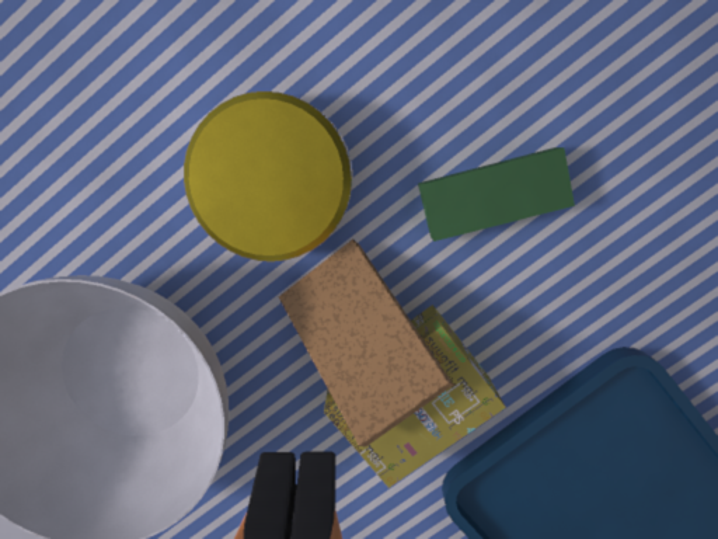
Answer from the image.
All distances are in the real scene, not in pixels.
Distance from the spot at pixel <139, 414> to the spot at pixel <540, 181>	26.9 centimeters
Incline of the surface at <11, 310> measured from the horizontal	69°
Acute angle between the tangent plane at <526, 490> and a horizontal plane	0°
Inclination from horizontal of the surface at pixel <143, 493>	63°
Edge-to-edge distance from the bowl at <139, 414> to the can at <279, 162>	3.8 centimeters
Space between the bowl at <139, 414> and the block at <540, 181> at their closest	12.9 centimeters
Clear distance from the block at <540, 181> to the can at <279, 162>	3.6 centimeters
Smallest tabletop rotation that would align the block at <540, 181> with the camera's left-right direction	15°
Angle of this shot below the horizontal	78°
